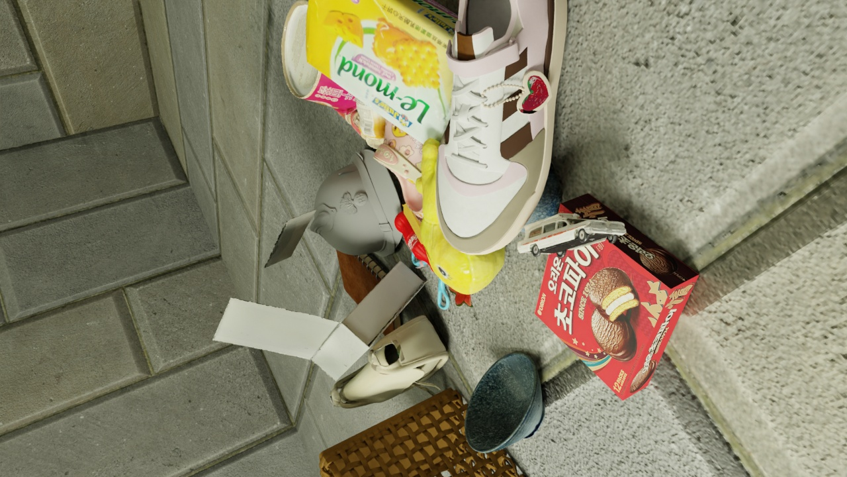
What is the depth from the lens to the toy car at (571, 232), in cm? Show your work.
Edges: (518, 252), (623, 223)
True size across the view: about 9.9 cm
Apparent size = sqrt((623 - 518)^2 + (252 - 223)^2) = 109 px
Focal length: about 610 px
Distance from the camera = focal length * true size / apparent size = 610 * 9.9 / 109 = 55.4 cm
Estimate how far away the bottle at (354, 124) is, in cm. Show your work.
Edges: (339, 110), (375, 149)
True size across the view: about 8.3 cm
Apparent size = sqrt((375 - 339)^2 + (149 - 110)^2) = 53 px
Distance from the camera = focal length * true size / apparent size = 610 * 8.3 / 53 = 95.5 cm
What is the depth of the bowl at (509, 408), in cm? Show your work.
Edges: (505, 355), (505, 447)
True size across the view: about 11.8 cm
Apparent size = 447 - 355 = 92 px
Distance from the camera = focal length * true size / apparent size = 610 * 11.8 / 92 = 78.2 cm
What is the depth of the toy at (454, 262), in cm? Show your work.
Edges: (423, 145), (499, 271)
True size across the view: about 17.6 cm
Apparent size = sqrt((499 - 423)^2 + (271 - 145)^2) = 147 px
Distance from the camera = focal length * true size / apparent size = 610 * 17.6 / 147 = 73.0 cm
